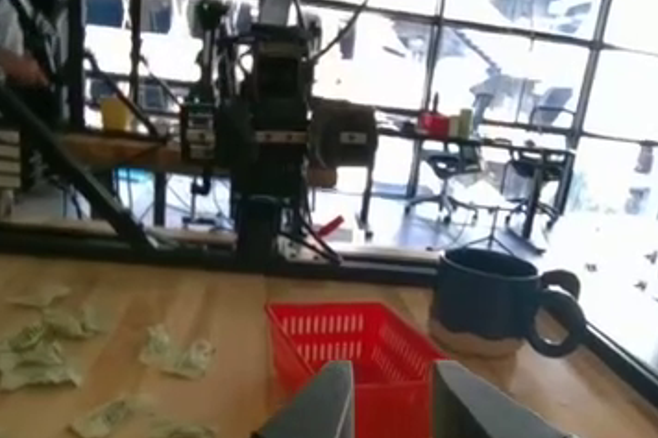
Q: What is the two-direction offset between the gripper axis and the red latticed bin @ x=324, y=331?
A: left by 31mm and down by 162mm
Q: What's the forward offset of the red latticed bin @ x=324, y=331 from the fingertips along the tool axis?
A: 385mm
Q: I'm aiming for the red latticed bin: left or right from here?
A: left
